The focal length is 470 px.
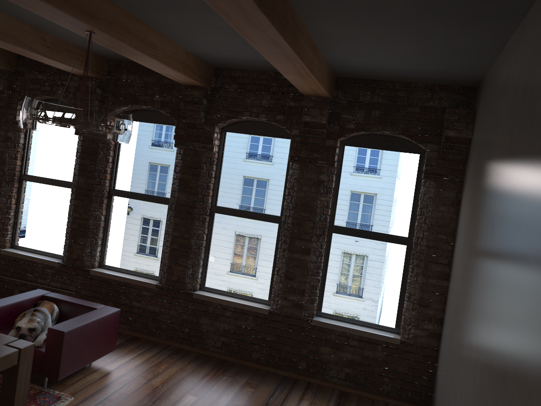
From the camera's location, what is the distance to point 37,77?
6.30m

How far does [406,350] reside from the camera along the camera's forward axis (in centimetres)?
494

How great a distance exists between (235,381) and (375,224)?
89.2 inches

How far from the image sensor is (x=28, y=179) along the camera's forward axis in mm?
6543

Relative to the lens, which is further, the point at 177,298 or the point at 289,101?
the point at 177,298

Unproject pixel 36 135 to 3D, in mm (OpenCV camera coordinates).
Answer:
(-3280, -642, 6565)

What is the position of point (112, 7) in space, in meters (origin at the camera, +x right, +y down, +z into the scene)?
(-1.23, -1.36, 3.66)

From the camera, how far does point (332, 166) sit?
17.1ft

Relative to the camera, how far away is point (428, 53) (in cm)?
386

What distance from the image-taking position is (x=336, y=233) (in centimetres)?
533

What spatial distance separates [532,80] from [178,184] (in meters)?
4.15

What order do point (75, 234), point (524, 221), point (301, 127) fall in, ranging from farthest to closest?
point (75, 234)
point (301, 127)
point (524, 221)

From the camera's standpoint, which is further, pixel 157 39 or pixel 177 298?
pixel 177 298

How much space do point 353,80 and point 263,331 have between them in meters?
3.00

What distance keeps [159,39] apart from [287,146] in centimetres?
194

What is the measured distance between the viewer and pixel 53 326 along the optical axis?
4.21 m

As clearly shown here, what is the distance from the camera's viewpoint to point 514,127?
269 centimetres

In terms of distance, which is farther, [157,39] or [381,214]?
[381,214]

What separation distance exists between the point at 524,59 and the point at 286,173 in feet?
10.5

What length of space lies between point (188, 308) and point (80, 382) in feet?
4.85

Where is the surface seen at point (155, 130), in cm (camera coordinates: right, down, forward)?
(-149, -66, 605)

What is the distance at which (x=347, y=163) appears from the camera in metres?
5.35

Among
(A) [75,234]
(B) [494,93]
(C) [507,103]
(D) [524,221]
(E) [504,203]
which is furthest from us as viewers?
(A) [75,234]
